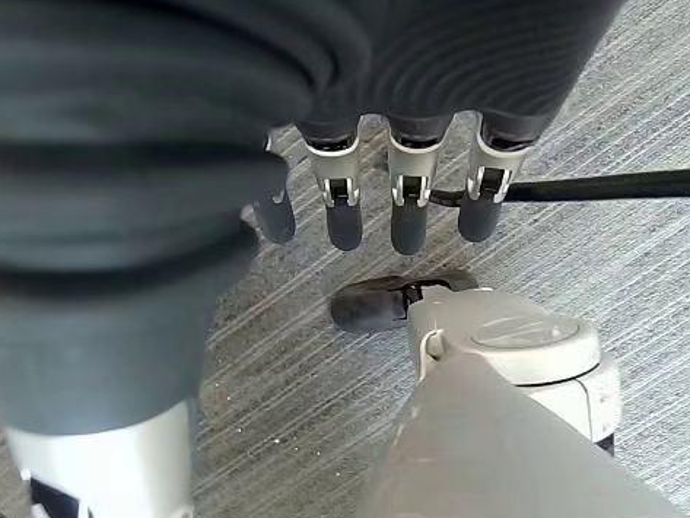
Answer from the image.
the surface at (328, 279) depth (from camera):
588 mm.
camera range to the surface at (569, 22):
74 mm.
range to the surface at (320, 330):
587 mm.
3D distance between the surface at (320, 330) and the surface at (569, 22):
533 mm.
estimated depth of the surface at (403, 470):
157 mm.
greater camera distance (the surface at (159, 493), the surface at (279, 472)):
The surface at (279, 472).
